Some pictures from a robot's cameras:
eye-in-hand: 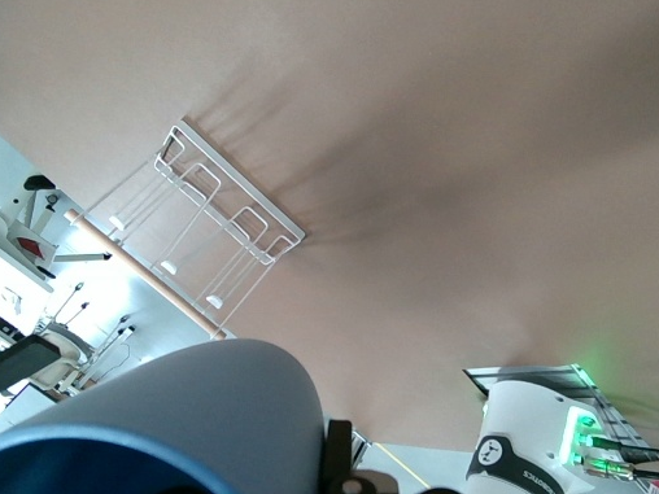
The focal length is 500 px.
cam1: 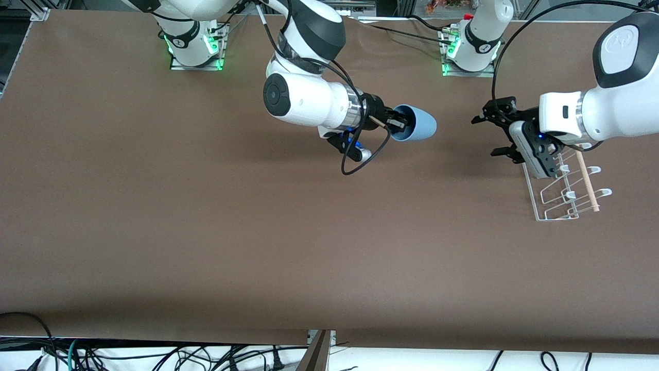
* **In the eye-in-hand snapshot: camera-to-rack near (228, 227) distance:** 0.80 m
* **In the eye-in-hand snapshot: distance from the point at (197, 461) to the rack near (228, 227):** 0.73 m
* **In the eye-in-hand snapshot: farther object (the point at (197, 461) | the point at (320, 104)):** The point at (320, 104)
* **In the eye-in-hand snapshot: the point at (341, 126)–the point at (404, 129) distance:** 0.08 m
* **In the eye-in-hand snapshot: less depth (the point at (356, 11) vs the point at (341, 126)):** The point at (356, 11)
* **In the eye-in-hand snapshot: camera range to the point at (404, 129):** 0.49 m
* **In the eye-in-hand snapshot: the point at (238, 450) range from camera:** 0.10 m
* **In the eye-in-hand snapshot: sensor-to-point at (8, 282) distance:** 2.29 m
